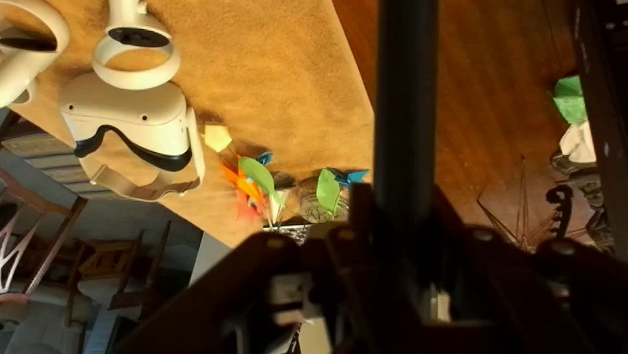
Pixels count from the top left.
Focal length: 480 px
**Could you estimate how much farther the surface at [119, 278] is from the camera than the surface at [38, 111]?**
220 cm

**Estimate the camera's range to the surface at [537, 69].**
54 cm

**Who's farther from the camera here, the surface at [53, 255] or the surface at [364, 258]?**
The surface at [53, 255]

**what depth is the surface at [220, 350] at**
9 cm

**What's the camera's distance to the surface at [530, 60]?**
53 cm

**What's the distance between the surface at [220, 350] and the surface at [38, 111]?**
77 cm

